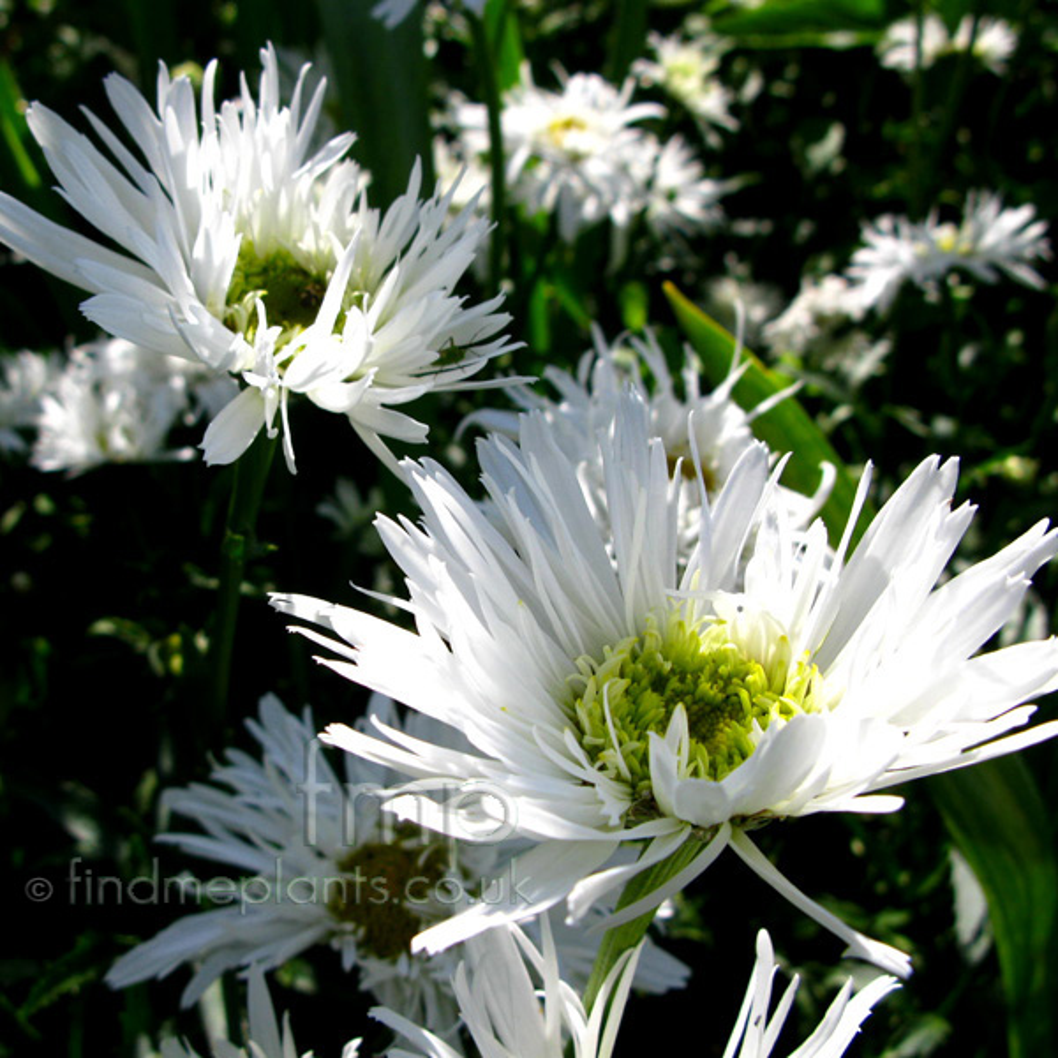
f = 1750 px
**Guess how far the green leaf at 774,420 is from the lens. Measure in m. Just the number.**
0.262

**Guess how far the large white flower at 335,875 is from the lens. Measure in m. Just the number.**
0.256

**Guess how far the flower disc florets at 690,686 is from the lens. Measure in m. Just the number.**
0.213

**Guess how far the surface at 238,524 is from the lens. Measure in m. Just the number.**
0.224

**Guess how far the surface at 916,575 is from the lens. Measure in m. Just the number.**
0.198

**Guess how far the surface at 732,894 is from the lens. Measure in m. Just the number.**
0.304

**Is the surface at 709,674 at less than 0.49 m from the camera? Reply YES or NO.**
YES

**What is the direct line distance between the large white flower at 335,875 and the green leaf at 774,420 (m)? Just the number.**
0.094

